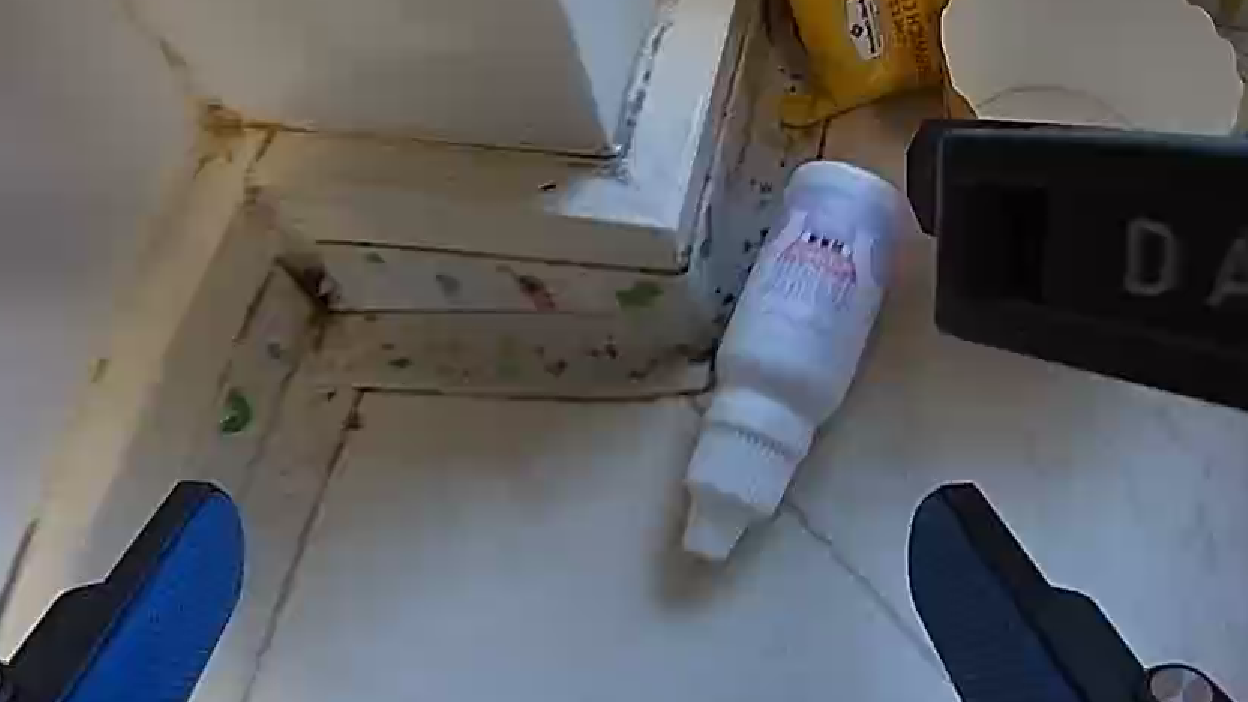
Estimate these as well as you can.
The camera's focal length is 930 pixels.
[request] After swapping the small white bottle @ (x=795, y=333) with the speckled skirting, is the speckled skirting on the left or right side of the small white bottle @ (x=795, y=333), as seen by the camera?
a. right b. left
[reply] a
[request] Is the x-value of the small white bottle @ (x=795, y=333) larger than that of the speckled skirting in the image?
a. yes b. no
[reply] a
